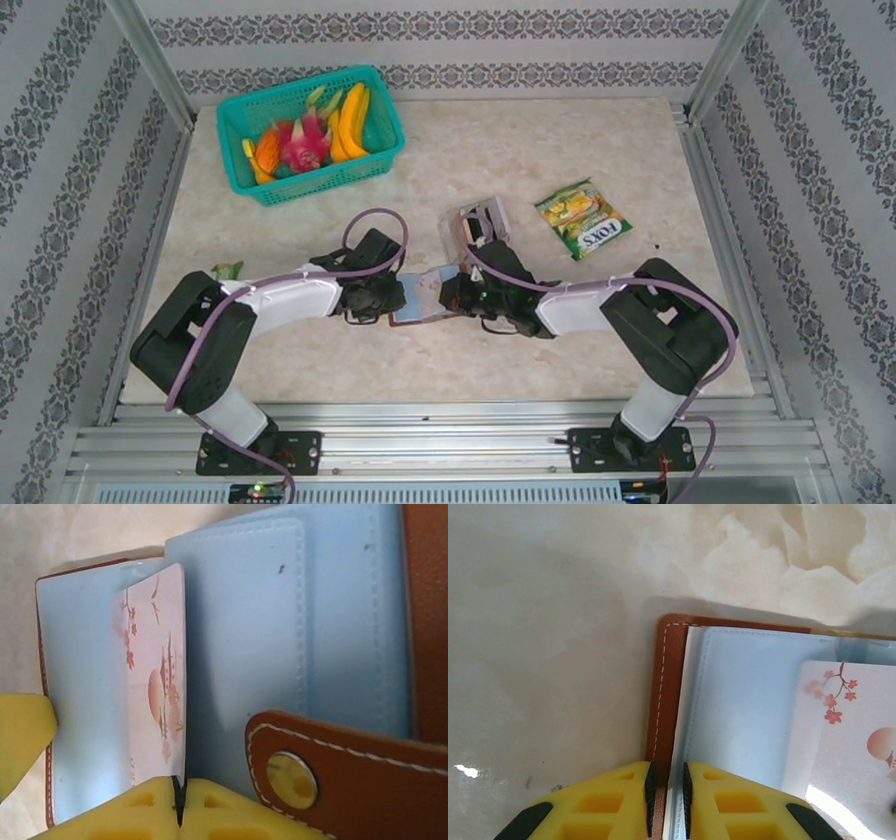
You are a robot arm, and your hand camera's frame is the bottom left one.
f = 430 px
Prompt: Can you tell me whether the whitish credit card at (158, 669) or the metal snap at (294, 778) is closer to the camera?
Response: the metal snap

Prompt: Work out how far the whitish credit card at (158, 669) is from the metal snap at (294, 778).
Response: 4.8 cm

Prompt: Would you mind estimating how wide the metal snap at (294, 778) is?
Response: 1.0 cm

